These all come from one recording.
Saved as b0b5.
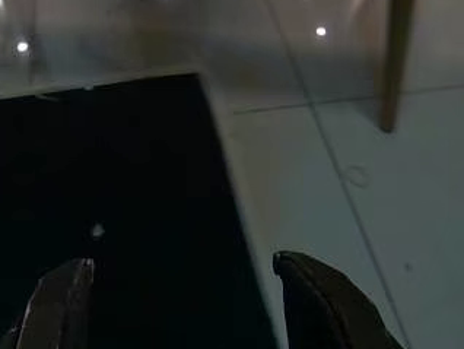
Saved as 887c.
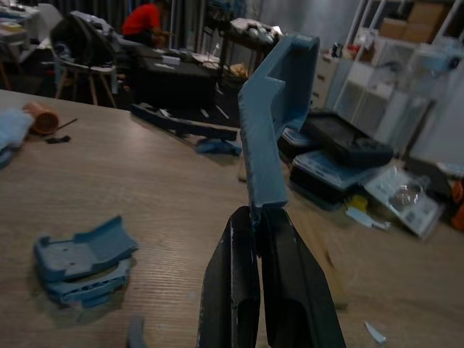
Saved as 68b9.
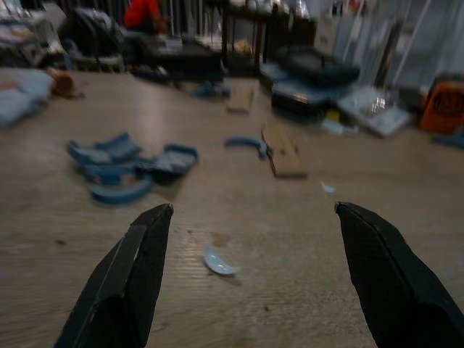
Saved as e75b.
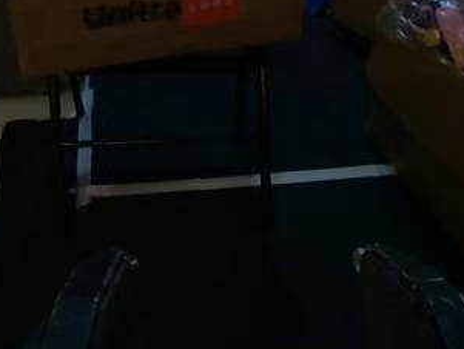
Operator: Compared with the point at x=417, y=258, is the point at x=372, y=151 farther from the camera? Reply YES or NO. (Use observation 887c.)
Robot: YES
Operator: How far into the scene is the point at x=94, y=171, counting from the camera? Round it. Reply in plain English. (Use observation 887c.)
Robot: Its depth is about 40 cm.
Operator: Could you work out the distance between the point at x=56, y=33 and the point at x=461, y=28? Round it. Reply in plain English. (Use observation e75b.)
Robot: It comes to 67 cm.
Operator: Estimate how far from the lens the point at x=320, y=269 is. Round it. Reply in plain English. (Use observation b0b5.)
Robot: 10 cm, roughly.
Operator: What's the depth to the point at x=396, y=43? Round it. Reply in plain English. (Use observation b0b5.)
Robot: Roughly 107 cm from the viewpoint.
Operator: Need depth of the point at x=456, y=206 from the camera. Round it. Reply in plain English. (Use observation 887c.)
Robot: Roughly 47 cm.
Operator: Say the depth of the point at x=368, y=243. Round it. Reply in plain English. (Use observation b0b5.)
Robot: Looks like 101 cm.
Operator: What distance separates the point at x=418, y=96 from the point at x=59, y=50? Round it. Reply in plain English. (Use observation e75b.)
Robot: 66 cm or so.
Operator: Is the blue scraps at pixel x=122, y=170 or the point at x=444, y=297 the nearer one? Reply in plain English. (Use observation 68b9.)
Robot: The point at x=444, y=297 is closer.
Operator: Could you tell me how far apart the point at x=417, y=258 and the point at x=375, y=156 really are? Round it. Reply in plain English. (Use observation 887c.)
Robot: That's roughly 15 cm.
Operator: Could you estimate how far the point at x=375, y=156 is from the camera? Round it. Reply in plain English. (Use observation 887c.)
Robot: About 44 cm from the camera.
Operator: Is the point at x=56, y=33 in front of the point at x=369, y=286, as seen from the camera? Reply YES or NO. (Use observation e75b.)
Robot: NO
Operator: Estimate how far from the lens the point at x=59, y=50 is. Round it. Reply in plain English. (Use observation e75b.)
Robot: It's 88 cm away.
